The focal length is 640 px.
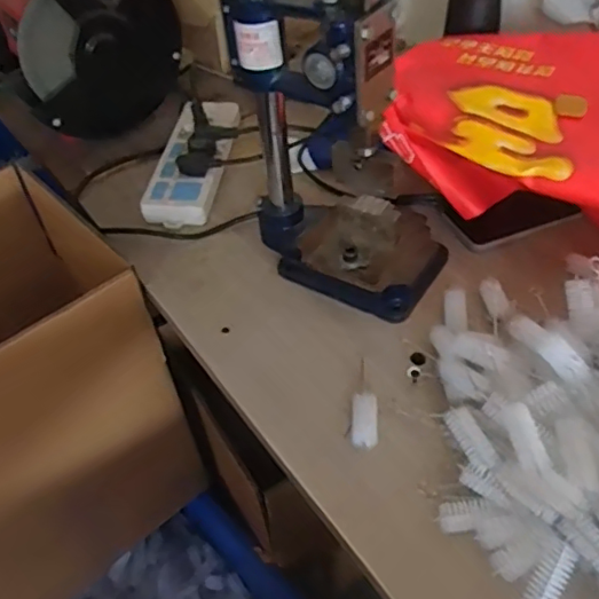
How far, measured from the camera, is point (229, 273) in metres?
0.70

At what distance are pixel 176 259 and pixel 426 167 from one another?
29.2 cm

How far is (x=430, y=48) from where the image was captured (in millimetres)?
753

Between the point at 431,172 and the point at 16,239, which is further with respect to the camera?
the point at 16,239

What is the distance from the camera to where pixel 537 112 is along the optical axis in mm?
662

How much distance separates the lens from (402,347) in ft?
1.94

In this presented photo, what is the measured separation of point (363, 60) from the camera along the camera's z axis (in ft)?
1.57

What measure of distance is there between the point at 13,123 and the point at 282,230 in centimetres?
69.0

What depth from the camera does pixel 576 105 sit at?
2.187 feet

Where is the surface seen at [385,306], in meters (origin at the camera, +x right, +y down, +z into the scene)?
(0.083, 0.006, 0.619)

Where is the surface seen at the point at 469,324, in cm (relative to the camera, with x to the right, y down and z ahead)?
(15.9, 2.3, 60.3)

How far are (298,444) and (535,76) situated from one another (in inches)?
19.41

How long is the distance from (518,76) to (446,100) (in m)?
0.12

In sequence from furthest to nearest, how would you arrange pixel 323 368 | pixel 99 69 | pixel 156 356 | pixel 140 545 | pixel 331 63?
pixel 140 545 → pixel 99 69 → pixel 156 356 → pixel 323 368 → pixel 331 63

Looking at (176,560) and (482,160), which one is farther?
(176,560)

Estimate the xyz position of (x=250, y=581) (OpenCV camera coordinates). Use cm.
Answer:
(-8.3, 47.0, 109.0)

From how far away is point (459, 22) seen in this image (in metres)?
0.82

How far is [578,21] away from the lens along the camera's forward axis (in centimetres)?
78.9

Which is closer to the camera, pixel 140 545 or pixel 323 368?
pixel 323 368

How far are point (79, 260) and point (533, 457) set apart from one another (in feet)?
2.22

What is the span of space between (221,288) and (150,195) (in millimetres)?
157

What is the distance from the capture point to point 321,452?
0.55 metres

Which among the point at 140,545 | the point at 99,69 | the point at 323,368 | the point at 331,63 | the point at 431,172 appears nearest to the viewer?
the point at 331,63
